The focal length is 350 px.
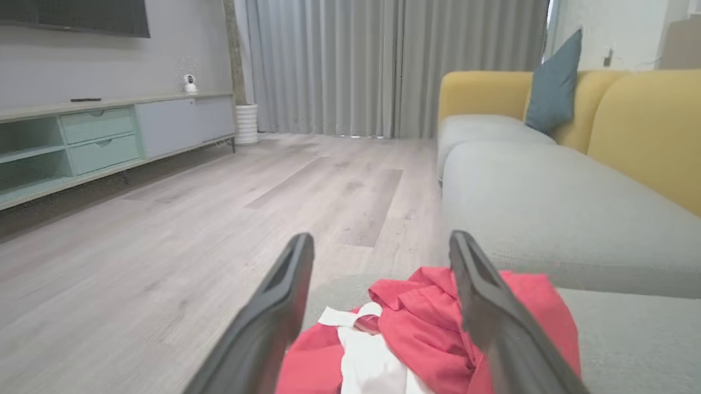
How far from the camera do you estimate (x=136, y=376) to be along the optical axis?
823 millimetres

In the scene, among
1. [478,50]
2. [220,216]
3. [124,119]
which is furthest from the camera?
[478,50]

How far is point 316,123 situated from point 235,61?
1.058 metres

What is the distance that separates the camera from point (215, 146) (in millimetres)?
3322

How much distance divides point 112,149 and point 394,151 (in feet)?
6.626

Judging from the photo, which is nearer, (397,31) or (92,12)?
(92,12)

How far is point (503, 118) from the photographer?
2279 mm

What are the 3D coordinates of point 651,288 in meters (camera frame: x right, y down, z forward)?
(0.509, 0.156, 0.528)

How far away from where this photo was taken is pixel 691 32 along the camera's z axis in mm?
1250

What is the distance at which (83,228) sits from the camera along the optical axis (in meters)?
1.608

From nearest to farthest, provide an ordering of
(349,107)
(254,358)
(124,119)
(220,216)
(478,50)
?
(254,358) → (220,216) → (124,119) → (478,50) → (349,107)

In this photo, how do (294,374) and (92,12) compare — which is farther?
(92,12)

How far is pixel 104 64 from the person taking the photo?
2294 millimetres

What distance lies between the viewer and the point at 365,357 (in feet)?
0.794

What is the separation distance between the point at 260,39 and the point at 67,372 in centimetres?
369.3

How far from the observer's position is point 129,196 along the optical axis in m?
2.050

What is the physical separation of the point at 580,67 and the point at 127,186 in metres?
3.074

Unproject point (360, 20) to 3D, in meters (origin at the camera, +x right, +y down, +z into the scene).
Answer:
(0.107, -1.769, 3.535)

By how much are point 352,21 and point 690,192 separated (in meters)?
3.389

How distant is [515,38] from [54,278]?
12.287 ft

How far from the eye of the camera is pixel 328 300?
45.6cm

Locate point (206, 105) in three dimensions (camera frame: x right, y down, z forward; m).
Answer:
(-1.051, -0.668, 2.645)

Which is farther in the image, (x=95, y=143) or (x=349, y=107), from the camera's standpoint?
(x=349, y=107)
